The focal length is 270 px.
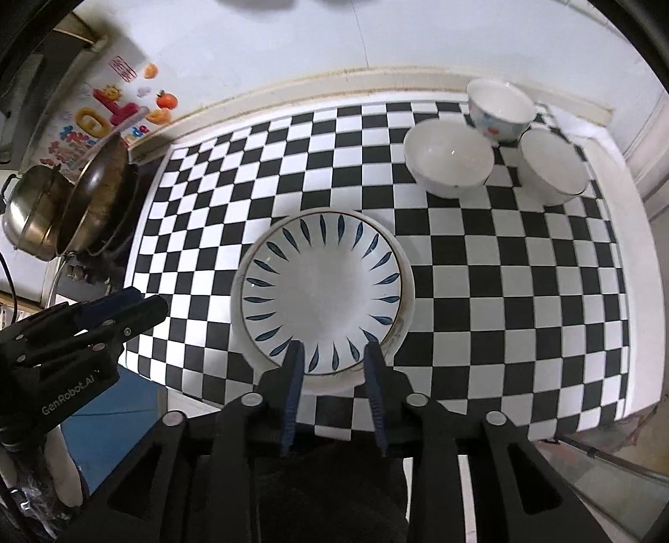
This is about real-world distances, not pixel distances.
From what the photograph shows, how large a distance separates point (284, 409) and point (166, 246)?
0.450 m

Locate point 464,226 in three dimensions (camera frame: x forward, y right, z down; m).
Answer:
(0.293, 0.158, -0.056)

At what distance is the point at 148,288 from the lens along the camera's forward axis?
395 mm

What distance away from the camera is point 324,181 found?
0.360 metres

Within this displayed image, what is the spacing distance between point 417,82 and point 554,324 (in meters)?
0.434

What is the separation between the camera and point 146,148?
0.544 meters

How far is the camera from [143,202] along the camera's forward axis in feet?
1.467

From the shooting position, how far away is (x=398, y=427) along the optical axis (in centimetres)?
6.9

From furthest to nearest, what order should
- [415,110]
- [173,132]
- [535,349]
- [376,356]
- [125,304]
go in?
[173,132] > [415,110] > [535,349] > [125,304] > [376,356]

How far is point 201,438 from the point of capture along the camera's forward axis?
6.1cm

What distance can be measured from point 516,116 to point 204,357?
1.858 feet

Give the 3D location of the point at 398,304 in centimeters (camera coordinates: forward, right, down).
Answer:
(24.0, 5.9, 3.0)

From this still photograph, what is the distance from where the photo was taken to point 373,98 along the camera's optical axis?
393 millimetres

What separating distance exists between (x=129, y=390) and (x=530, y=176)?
144.5cm

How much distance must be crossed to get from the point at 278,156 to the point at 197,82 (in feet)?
0.890

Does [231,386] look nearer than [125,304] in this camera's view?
No

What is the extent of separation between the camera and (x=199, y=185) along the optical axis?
432 millimetres

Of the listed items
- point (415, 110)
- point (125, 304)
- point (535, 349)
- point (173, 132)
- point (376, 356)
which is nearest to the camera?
point (376, 356)

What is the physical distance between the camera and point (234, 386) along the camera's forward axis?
0.304 m

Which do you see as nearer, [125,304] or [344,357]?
[125,304]

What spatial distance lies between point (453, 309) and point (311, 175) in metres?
0.265

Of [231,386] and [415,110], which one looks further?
[415,110]

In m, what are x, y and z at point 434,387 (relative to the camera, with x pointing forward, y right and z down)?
(0.250, 0.107, 0.123)
